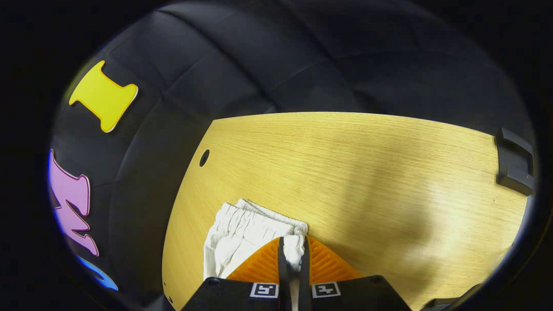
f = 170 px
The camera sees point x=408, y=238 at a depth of 8 cm.
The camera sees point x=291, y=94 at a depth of 56 cm.
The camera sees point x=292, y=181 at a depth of 18 cm.
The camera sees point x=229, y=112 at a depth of 61 cm.
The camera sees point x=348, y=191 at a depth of 13 cm.
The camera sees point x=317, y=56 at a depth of 38 cm.
